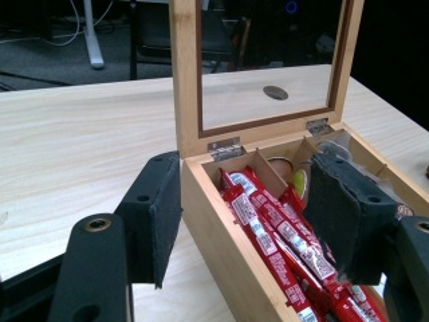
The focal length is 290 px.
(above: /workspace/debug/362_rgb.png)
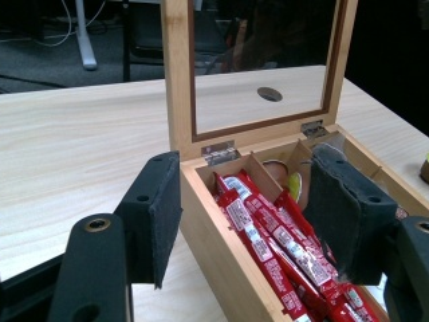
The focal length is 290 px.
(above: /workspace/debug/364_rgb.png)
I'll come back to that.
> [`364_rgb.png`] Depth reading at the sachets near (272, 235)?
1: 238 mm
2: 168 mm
1: 238 mm
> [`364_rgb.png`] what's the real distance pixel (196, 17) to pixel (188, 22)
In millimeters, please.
9 mm
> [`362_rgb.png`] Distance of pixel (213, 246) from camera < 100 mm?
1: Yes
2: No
2: No
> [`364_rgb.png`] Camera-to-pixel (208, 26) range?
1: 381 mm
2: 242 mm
2: 242 mm
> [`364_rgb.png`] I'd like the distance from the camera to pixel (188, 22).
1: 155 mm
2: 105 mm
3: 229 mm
3: 229 mm
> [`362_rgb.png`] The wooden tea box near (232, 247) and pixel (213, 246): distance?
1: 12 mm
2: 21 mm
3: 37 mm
3: 37 mm
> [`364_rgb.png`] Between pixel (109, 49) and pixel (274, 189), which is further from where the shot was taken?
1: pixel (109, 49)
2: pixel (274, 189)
1: pixel (109, 49)
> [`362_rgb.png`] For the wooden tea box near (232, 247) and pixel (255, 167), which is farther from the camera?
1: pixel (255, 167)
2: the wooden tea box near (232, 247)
1: pixel (255, 167)
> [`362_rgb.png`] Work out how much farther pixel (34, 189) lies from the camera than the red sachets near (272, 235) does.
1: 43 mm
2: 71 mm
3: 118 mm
2: 71 mm
